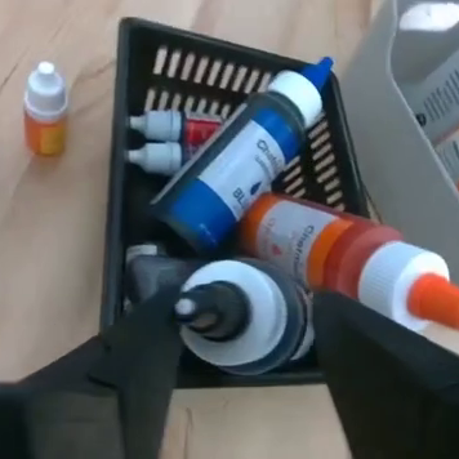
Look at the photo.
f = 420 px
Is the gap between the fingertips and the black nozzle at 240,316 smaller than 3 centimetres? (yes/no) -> yes
